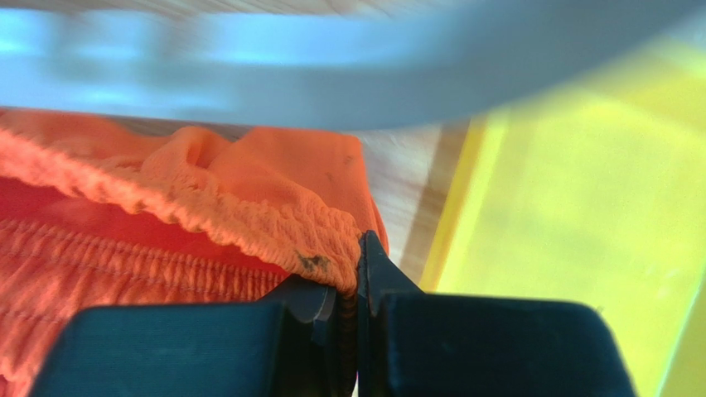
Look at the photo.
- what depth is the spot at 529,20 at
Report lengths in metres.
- 0.252 m.
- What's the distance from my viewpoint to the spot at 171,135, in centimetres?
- 23.7 cm, roughly.
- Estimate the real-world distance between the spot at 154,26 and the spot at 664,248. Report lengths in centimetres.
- They're about 41.0 cm apart.
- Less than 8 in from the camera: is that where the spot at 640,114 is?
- Nope
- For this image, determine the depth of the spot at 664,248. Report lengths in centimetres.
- Roughly 28.1 cm.
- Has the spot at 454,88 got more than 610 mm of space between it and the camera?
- Nope
